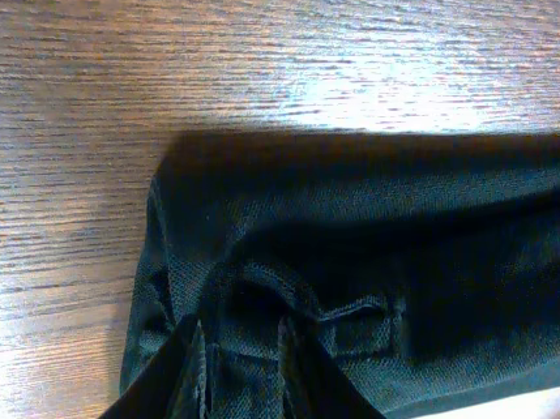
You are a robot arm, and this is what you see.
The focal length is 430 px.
The axial distance from the jaws to the black garment at (460,264) is 4.3 cm.
The lateral offset of the black garment at (460,264) from the gripper fingertips is 7.2 cm to the right.
